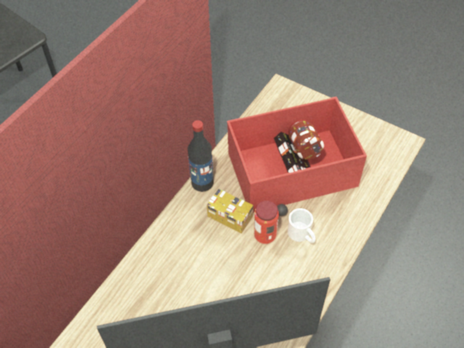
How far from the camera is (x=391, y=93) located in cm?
338.6

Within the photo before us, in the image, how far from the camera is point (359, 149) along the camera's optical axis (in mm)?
1961

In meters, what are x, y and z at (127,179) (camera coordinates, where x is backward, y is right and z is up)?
(-2.386, -0.403, -0.021)

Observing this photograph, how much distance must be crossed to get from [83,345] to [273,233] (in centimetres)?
64.4

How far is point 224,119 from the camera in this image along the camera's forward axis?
129.56 inches

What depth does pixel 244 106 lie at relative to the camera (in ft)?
10.960

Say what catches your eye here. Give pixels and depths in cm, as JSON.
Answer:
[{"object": "box", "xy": [230, 211], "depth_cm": 193.4}, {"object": "jar", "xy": [305, 139], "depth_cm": 198.7}]

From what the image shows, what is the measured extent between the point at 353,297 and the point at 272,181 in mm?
1022

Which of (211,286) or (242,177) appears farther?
(242,177)

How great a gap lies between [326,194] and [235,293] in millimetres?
465

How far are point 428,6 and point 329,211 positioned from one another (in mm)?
2311

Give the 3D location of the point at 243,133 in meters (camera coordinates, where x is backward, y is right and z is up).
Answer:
(-2.082, 0.038, 0.138)

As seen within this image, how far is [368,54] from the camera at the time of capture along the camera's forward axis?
3.570 meters

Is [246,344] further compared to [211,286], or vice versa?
[211,286]

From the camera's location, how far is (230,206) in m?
1.945

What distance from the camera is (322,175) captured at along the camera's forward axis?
76.77 inches

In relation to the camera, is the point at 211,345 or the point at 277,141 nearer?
the point at 211,345

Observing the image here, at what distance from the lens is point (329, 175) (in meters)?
1.959
